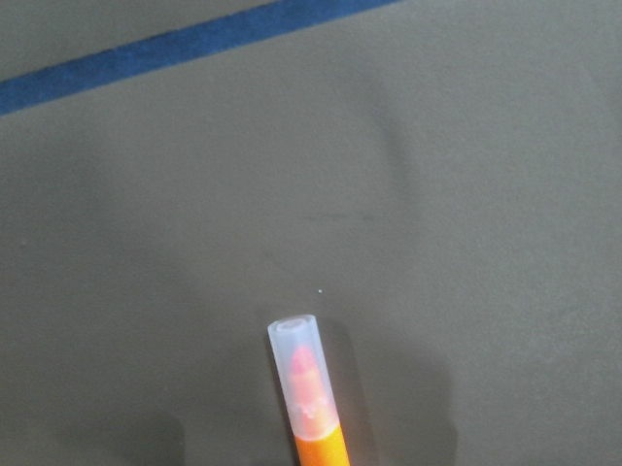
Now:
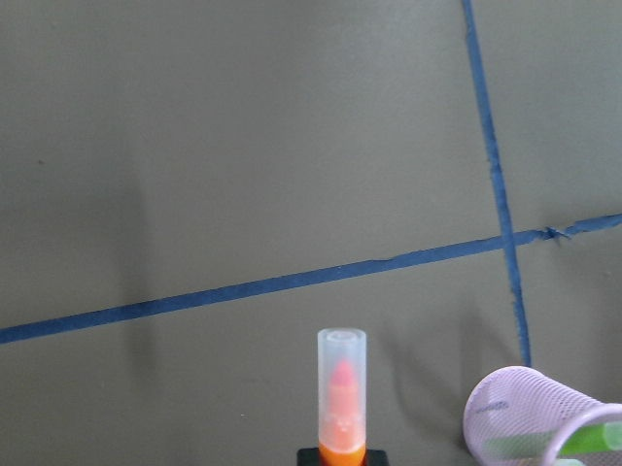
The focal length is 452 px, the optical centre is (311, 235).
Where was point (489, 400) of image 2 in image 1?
out of view
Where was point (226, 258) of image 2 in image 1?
out of view
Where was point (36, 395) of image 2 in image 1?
out of view
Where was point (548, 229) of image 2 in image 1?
out of view
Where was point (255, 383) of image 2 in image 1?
[339, 225]
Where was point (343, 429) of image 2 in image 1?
moved
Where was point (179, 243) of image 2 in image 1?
out of view
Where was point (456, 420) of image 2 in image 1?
out of view
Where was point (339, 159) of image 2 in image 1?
out of view
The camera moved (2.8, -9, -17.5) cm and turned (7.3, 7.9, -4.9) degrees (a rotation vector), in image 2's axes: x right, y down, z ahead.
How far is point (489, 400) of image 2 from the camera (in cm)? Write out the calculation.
Same point in image 1: out of view, so can't triangulate
Estimated depth ≈ 32.8 cm
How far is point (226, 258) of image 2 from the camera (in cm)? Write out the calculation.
Same point in image 1: out of view, so can't triangulate
Estimated depth ≈ 32.0 cm
